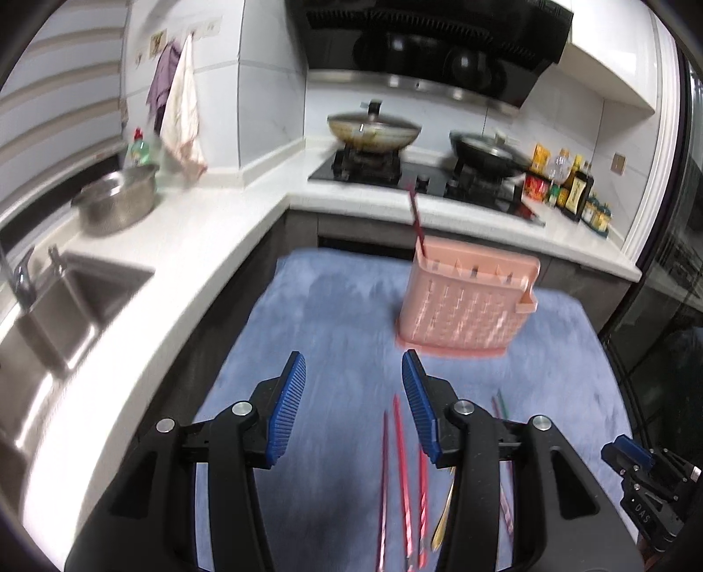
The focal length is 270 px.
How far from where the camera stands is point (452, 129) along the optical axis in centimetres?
98.2

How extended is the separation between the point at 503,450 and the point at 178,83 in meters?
0.855

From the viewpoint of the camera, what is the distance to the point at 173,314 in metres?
0.308

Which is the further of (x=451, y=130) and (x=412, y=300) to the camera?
(x=451, y=130)

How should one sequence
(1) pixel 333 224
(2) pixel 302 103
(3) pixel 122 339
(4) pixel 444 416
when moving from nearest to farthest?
(4) pixel 444 416, (3) pixel 122 339, (1) pixel 333 224, (2) pixel 302 103

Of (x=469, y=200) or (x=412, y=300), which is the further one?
(x=469, y=200)

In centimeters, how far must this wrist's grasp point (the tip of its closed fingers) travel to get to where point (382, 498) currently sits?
21.3

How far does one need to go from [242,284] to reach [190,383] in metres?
0.227

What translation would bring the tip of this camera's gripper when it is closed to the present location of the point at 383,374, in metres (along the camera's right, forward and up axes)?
(0.043, 0.216, -0.084)

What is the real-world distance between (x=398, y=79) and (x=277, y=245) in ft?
2.676

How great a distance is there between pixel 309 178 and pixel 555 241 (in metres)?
0.755

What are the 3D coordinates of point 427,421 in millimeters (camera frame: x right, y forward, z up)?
(24, 76, -43)

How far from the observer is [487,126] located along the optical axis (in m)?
0.937

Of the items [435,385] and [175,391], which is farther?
[175,391]

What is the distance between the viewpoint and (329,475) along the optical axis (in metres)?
0.238

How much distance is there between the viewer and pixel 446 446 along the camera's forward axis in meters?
0.063

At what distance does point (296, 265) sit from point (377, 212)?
27.0 cm

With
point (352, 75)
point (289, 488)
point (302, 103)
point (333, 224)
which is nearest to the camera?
point (289, 488)

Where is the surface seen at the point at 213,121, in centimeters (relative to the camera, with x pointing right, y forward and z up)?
(-37.0, 55.4, 43.7)

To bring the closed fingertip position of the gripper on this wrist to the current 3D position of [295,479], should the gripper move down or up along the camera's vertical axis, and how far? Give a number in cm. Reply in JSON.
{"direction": "down", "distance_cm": 17.2}

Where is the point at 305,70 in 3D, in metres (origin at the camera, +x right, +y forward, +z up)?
(-0.200, 0.876, 0.923)

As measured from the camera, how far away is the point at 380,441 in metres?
0.274

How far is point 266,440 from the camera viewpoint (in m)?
0.066

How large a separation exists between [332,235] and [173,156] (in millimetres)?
545

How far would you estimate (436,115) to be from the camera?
3.134 ft

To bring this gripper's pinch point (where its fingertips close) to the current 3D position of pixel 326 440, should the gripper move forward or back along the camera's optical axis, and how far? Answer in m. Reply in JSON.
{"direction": "forward", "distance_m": 0.141}

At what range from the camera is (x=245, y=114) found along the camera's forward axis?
581 mm
